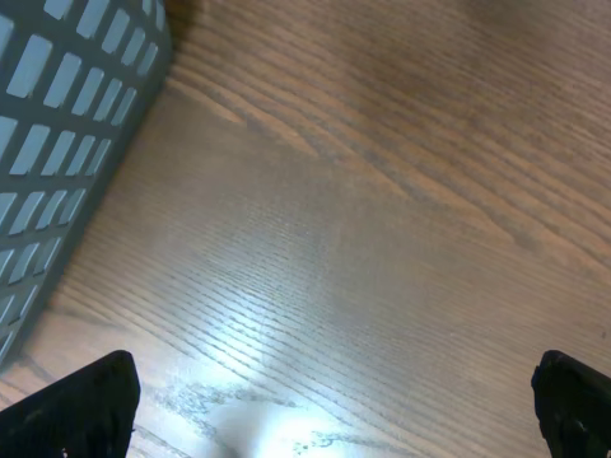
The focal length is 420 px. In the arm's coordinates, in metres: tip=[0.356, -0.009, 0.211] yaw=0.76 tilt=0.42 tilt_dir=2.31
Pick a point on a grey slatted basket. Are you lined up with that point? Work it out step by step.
Grey slatted basket: pixel (43, 69)
Where the gripper would land: (327, 264)
Error right in the picture ≈ -0.123 m
Error up in the picture ≈ 0.099 m
Picture right, in the arm's axes = (cos(yaw), sin(yaw)) = (cos(0.76), sin(0.76)) = (0.725, 0.689)
Picture up, in the arm's axes = (-sin(yaw), cos(yaw)) = (-0.689, 0.725)
Move = error right × picture right + error up × picture up = -0.123 × (0.725, 0.689) + 0.099 × (-0.689, 0.725) = (-0.157, -0.013) m
Goal = tip + move = (0.356, -0.009) + (-0.157, -0.013) = (0.199, -0.022) m
Distance to move = √((-0.157)² + (-0.013)²) = 0.158 m
Lined up (within 0.02 m)? 0.158 ≥ 0.02, so no
